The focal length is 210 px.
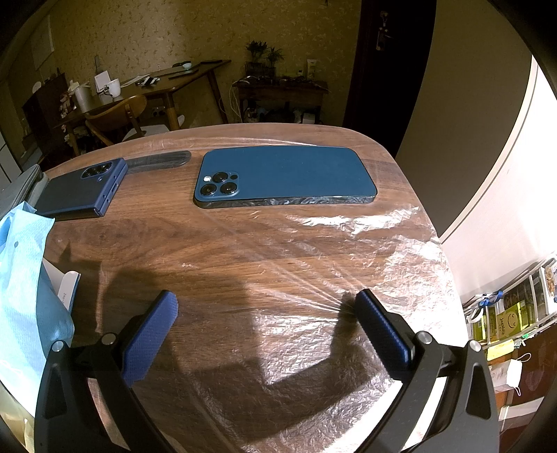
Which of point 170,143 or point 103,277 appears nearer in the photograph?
point 103,277

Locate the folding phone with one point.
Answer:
(83, 188)

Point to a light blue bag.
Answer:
[21, 278]

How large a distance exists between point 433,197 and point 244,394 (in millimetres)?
547

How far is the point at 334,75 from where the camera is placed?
1.144 m

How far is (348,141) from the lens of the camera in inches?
8.94

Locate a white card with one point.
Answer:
(67,289)

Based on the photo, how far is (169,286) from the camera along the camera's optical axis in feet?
0.401

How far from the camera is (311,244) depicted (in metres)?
0.144

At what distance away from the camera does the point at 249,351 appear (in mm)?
102

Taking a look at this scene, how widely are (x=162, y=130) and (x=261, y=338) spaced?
137.5cm

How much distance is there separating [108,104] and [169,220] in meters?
1.224

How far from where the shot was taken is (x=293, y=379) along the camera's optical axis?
9.4 cm

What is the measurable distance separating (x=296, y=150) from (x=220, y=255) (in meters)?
0.129

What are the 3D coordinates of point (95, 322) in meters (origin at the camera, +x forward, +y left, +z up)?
(0.101, 0.118, -0.060)

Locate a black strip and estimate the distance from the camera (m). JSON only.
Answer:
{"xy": [156, 160], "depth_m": 0.200}

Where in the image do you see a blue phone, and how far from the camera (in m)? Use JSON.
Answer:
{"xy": [285, 175], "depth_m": 0.177}

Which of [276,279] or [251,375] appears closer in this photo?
[251,375]

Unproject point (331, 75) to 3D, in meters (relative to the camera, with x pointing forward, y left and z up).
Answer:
(1.146, -0.422, 1.094)

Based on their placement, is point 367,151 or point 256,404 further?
point 367,151

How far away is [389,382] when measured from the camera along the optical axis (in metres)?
0.089

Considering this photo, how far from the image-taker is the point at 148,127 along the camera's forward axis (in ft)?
3.752
